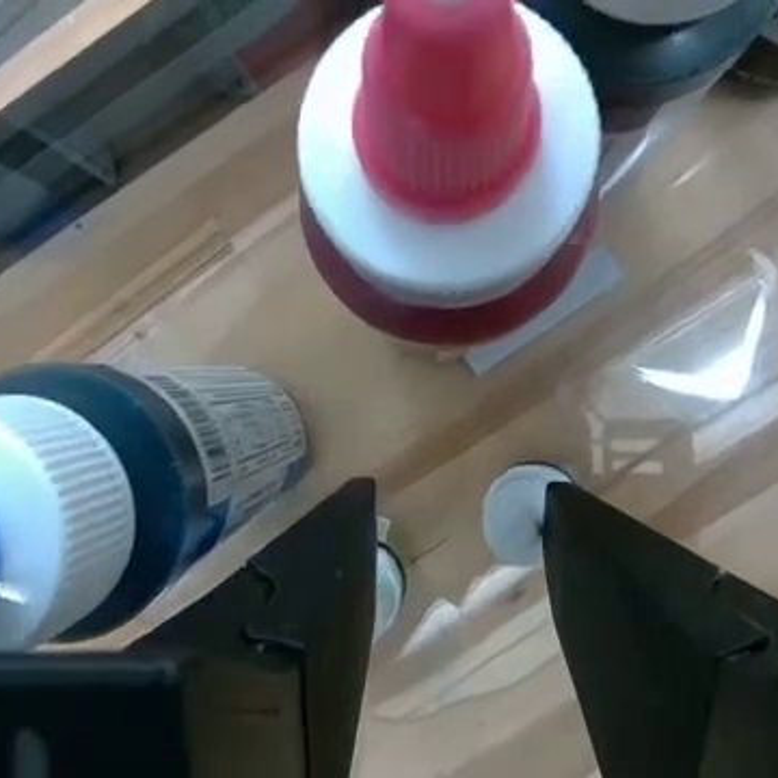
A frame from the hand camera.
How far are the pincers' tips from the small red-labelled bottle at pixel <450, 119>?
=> 72 mm
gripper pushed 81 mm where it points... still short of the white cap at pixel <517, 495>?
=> No
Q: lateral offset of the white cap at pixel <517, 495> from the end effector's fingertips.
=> Right 13 mm
